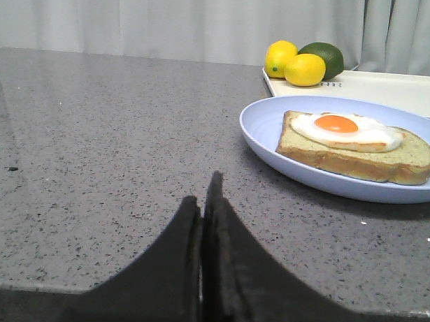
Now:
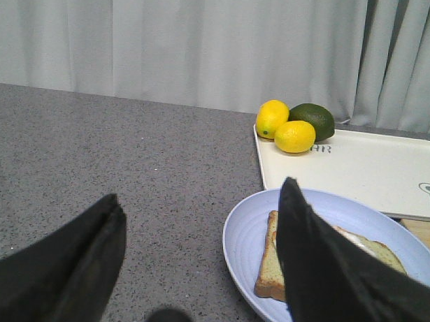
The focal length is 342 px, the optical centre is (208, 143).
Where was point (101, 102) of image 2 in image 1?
[110, 60]
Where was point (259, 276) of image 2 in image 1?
[279, 145]
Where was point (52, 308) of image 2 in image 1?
on the gripper
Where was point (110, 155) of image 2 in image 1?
[122, 89]
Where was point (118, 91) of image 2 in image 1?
[126, 51]
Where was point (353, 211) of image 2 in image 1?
[369, 111]
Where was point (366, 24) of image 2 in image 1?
out of view
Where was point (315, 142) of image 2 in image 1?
[325, 79]
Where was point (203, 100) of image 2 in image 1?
[210, 55]
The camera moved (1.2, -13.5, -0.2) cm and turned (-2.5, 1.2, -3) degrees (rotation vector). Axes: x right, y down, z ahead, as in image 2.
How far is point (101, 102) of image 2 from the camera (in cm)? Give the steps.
Same point in image 1: (110, 60)
Lens distortion: small
Without the rotation = (110, 60) rotated by (2.5, -1.2, 3) degrees = (106, 38)
Shift in y = 38 - 102 = -64 px
Pixels from centre = 38 - 143 = -105 px
Depth = (focal length · move down - pixels from centre · move ahead) / shift = (342 · (-13.5) - (-105) · (-0.2)) / (-64) = (-4617 - 21) / (-64) = -4638 / (-64) = 72.5 cm
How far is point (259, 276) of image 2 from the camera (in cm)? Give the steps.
Same point in image 1: (279, 145)
Lens distortion: small
Without the rotation = (279, 145) rotated by (2.5, -1.2, 3) degrees = (272, 134)
Shift in y = 134 - 276 = -142 px
Pixels from centre = 134 - 143 = -9 px
Depth = (focal length · move down - pixels from centre · move ahead) / shift = (342 · (-13.5) - (-9) · (-0.2)) / (-142) = (-4617 - 1.8) / (-142) = -4618.8 / (-142) = 32.5 cm
